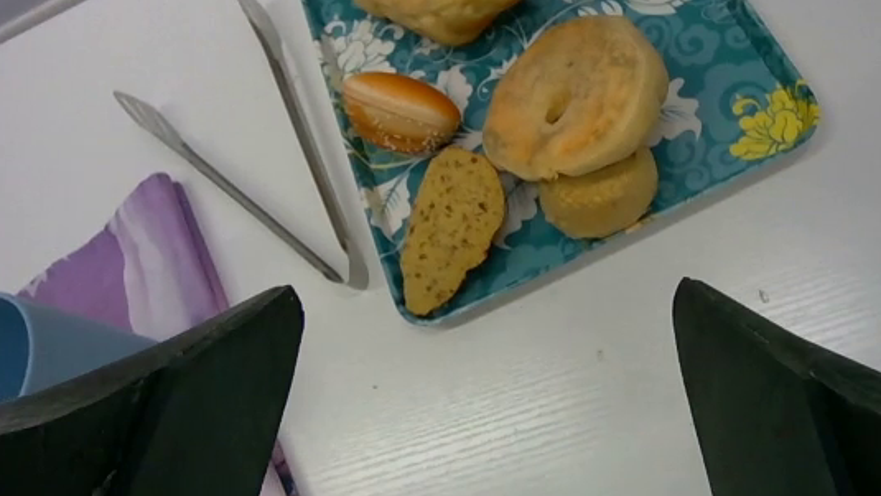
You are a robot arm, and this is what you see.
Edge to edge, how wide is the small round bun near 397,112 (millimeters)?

45 millimeters.

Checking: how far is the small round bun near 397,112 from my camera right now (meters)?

0.384 meters.

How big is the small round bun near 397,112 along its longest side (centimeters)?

7.3 centimeters.

